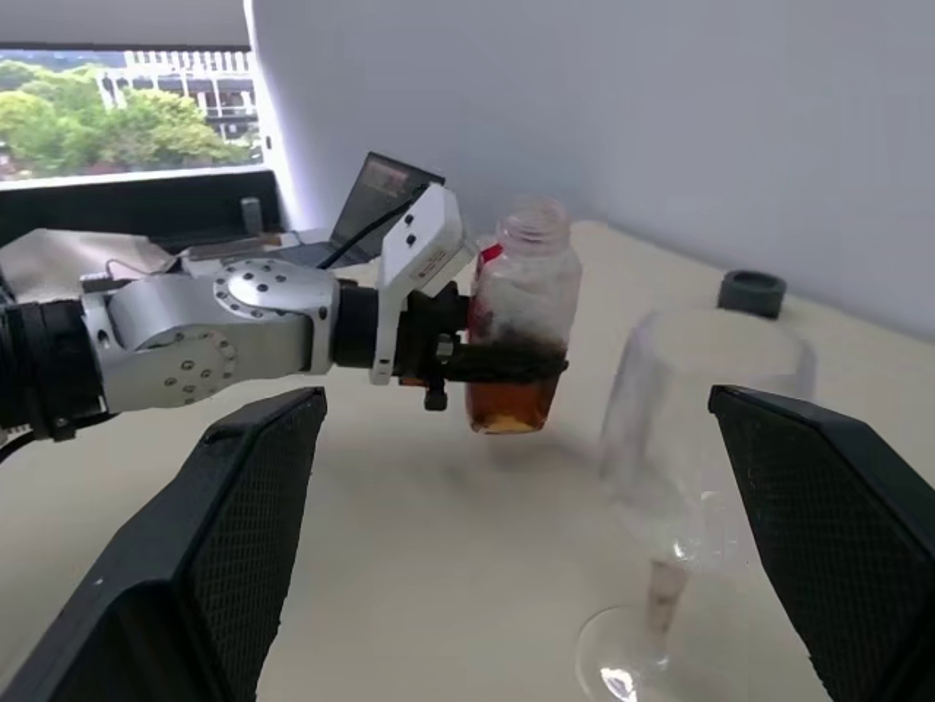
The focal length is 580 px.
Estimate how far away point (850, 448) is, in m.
0.072
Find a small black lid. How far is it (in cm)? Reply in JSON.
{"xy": [748, 291], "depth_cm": 60.7}
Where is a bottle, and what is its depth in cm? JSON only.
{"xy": [528, 281], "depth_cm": 32.6}
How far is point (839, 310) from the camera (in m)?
0.640
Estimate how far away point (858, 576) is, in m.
0.066
